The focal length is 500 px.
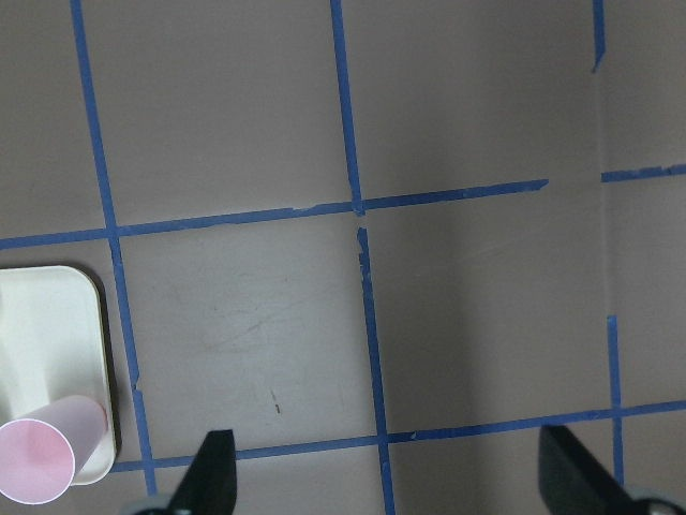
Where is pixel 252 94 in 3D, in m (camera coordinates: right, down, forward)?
(-0.088, -0.155, 0.470)

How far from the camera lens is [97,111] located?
1.541 ft

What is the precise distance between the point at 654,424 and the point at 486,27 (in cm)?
43.3

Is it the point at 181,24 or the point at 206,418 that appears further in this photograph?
the point at 206,418

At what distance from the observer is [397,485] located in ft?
1.691

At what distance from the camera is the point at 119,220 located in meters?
0.482

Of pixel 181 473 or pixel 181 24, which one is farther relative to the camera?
pixel 181 473

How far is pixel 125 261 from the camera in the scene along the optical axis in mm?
486

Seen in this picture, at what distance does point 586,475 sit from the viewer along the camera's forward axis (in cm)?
11.7

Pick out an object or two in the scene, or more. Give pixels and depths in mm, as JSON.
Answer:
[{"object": "pink cup", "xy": [38, 460], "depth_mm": 463}]

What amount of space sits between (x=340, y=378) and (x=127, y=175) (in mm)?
287

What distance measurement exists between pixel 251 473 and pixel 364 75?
41.3cm

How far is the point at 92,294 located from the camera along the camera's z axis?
0.483 metres

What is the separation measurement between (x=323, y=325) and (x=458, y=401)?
0.158 m

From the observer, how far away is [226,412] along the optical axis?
505 mm

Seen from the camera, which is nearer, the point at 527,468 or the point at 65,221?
the point at 65,221

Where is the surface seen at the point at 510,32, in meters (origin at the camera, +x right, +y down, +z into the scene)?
(0.155, -0.213, 0.466)

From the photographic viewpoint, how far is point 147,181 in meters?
0.478
